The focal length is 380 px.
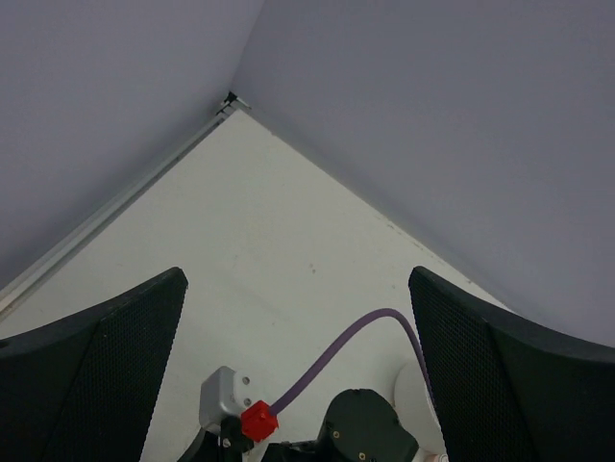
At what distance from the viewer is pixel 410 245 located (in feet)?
2.765

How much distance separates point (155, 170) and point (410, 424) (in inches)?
23.03

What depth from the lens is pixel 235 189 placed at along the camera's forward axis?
0.690 meters

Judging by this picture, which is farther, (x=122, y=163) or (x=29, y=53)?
(x=122, y=163)

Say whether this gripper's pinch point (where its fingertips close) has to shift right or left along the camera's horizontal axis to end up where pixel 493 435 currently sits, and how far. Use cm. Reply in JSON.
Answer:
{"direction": "right", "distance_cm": 4.9}

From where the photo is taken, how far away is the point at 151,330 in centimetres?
12.1

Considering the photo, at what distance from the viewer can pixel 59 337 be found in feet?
0.272

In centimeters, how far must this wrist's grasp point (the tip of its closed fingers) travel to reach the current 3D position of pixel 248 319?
44.7

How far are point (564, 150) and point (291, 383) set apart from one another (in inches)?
24.00

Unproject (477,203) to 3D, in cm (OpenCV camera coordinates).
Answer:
(34.6, -6.4, 78.8)

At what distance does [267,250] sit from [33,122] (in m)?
0.380

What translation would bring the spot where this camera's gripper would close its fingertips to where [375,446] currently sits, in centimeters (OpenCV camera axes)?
(5.1, 12.3, 11.1)

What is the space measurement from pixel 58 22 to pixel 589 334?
1159 millimetres

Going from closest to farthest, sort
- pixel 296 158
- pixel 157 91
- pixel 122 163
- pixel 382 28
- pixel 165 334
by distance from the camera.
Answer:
pixel 165 334, pixel 157 91, pixel 122 163, pixel 382 28, pixel 296 158

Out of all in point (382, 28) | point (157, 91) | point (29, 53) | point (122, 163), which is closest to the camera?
point (29, 53)

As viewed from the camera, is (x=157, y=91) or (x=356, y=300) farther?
(x=356, y=300)

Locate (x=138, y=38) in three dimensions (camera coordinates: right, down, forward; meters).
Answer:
(-0.197, -0.220, 0.418)

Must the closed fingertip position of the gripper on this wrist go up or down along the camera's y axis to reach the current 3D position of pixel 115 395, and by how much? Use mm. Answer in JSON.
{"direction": "down", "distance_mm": 19}

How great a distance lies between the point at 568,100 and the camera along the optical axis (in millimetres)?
602

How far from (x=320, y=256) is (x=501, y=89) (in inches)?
16.74

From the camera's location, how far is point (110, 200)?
1.909 ft

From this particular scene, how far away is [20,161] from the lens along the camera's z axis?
0.369 meters

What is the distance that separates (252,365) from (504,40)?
62.6cm

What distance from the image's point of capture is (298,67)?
2.422 ft

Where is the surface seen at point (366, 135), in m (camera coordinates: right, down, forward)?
(0.110, -0.205, 0.778)

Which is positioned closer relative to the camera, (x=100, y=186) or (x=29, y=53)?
(x=29, y=53)

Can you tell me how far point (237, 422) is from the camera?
0.826 feet
